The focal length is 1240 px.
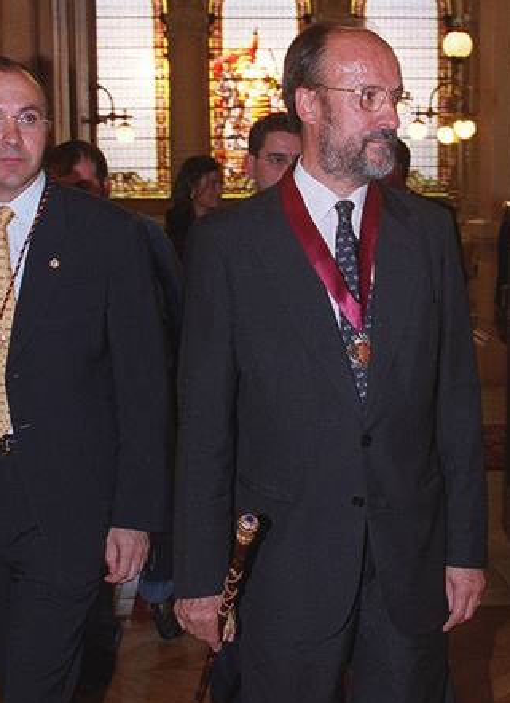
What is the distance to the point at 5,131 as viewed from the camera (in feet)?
8.58

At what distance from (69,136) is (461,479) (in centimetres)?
320

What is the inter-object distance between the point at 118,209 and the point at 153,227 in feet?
3.38

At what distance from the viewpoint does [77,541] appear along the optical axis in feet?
8.49

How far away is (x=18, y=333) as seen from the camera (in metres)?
2.58

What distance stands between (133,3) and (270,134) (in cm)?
1212

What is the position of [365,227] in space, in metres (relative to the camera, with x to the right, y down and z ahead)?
(0.22, -0.25, 2.44)

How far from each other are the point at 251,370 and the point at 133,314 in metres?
0.42

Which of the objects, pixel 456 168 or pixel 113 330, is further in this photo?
pixel 456 168

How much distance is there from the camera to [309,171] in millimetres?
2446

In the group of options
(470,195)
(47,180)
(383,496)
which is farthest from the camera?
(470,195)

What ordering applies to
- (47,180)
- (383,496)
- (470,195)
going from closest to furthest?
(383,496) → (47,180) → (470,195)

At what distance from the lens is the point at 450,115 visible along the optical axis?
45.6 feet

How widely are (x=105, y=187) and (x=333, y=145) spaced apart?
2442 mm

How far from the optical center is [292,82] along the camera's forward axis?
8.00ft

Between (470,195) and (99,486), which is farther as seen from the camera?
(470,195)

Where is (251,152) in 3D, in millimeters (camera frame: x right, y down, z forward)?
(-11, -672, 4208)

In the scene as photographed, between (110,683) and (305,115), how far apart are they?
2.61 metres

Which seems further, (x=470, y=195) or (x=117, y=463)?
(x=470, y=195)

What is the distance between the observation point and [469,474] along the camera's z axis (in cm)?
251

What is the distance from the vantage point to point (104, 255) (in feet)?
8.75

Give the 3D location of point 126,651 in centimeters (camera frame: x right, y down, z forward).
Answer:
(-48, 114, 472)

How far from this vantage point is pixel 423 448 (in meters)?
2.43
